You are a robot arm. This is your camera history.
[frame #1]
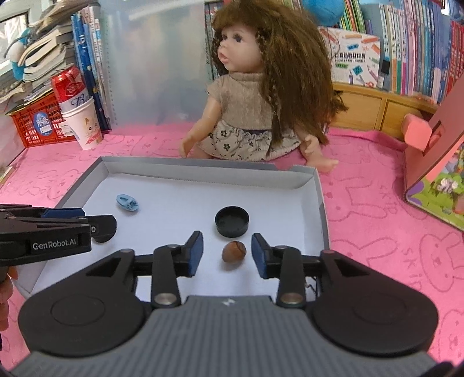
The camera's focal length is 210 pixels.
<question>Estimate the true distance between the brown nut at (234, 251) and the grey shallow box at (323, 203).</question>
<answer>The straight-line distance between the brown nut at (234, 251) and the grey shallow box at (323, 203) is 0.095 metres.</answer>
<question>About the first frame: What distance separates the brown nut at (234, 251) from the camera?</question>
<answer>The camera sees the brown nut at (234, 251) at a depth of 0.181 metres.</answer>
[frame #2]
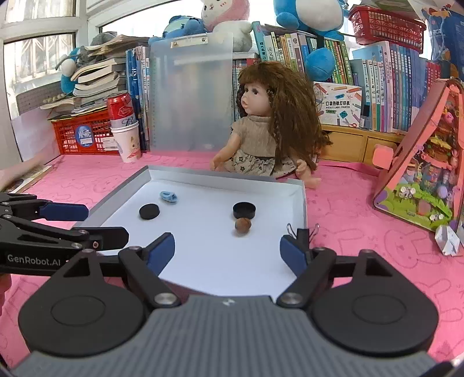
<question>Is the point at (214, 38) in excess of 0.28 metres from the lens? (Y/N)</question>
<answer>Y</answer>
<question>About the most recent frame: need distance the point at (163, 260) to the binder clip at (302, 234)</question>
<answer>The distance separating the point at (163, 260) and the binder clip at (302, 234) is roughly 0.174 metres.</answer>
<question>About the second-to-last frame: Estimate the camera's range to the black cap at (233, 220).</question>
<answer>The range from the camera to the black cap at (233, 220) is 0.215 metres.</answer>
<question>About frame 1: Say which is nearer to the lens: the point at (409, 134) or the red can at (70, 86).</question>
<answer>Looking at the point at (409, 134) and the red can at (70, 86), the camera sits closer to the point at (409, 134).</answer>
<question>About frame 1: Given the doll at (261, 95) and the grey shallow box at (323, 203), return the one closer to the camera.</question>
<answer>Between the doll at (261, 95) and the grey shallow box at (323, 203), the one more in the foreground is the grey shallow box.</answer>
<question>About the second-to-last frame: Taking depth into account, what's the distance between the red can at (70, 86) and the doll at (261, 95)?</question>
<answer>The red can at (70, 86) and the doll at (261, 95) sit about 0.344 metres from each other.</answer>
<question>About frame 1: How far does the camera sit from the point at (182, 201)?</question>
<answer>The z-distance from the camera to the point at (182, 201) is 0.248 metres.</answer>
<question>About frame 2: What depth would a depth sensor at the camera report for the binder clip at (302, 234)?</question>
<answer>Relative to the camera, the binder clip at (302, 234) sits at a depth of 0.235 metres.</answer>
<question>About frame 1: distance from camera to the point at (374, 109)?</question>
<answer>Seen from the camera, the point at (374, 109) lies at a depth of 0.308 metres.</answer>
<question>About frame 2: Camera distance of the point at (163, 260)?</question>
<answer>The camera's distance to the point at (163, 260) comes out to 0.110 metres.</answer>
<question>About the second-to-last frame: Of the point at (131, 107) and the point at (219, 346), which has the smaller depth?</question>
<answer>Out of the point at (131, 107) and the point at (219, 346), closest to the camera is the point at (219, 346).</answer>
